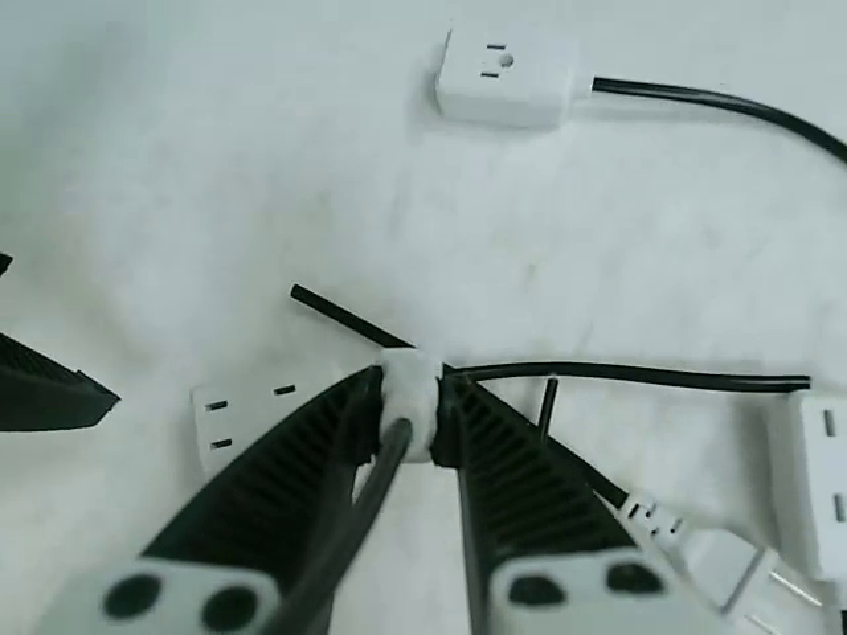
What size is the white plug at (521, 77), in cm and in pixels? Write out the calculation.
True size ≈ 6.1 cm
Opposite edges: (441, 68), (591, 85)
Apparent size = sqrt((591 - 441)^2 + (85 - 68)^2) = 151 px
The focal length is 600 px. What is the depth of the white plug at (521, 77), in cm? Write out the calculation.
Depth = focal length * true size / apparent size = 600 * 6.1 / 151 = 24.2 cm
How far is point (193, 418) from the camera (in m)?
0.216
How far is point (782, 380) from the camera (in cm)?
18.9
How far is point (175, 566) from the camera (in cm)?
7.7
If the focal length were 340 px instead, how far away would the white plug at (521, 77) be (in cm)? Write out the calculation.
Depth = focal length * true size / apparent size = 340 * 6.1 / 151 = 13.7 cm
